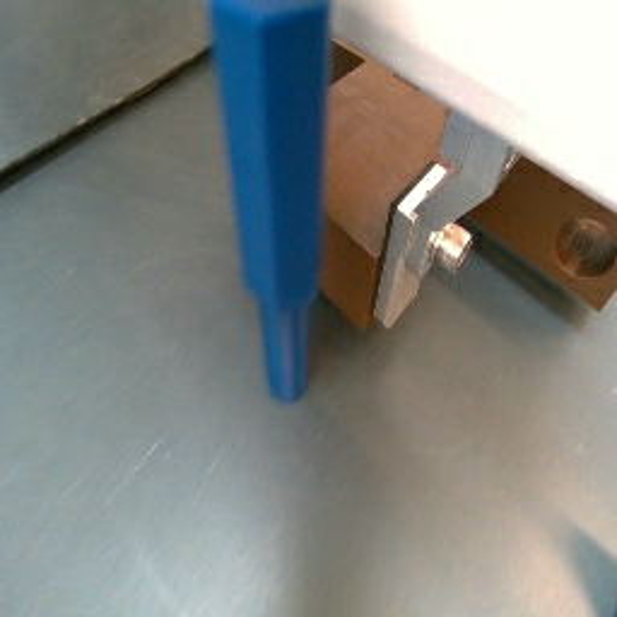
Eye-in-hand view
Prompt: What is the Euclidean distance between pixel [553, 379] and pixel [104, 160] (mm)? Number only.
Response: 224

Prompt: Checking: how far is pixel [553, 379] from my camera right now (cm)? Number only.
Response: 14.3

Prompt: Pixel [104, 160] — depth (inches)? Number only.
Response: 7.9

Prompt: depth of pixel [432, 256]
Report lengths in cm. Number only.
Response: 11.2

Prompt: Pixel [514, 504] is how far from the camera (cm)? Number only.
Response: 12.1

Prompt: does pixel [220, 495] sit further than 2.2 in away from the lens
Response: Yes.

